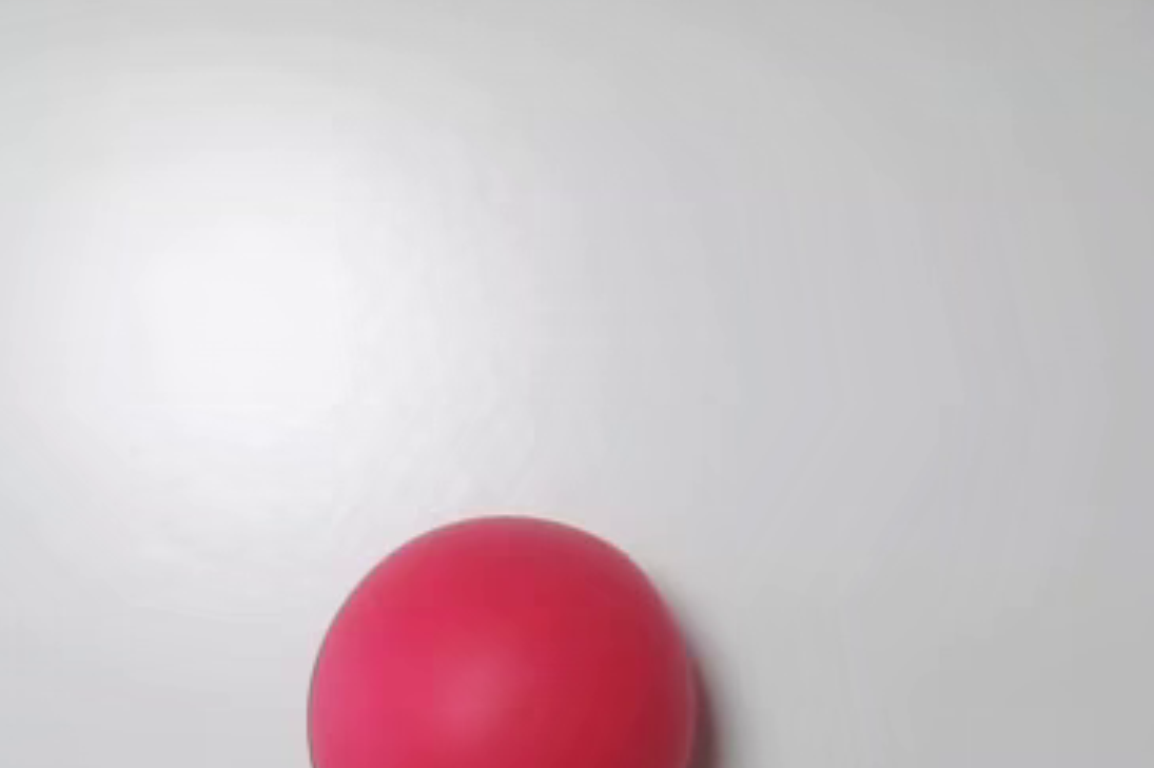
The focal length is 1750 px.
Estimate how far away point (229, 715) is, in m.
0.294
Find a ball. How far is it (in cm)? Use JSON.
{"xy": [501, 719], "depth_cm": 23.3}
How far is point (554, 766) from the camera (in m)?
0.235
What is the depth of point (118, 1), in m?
0.307
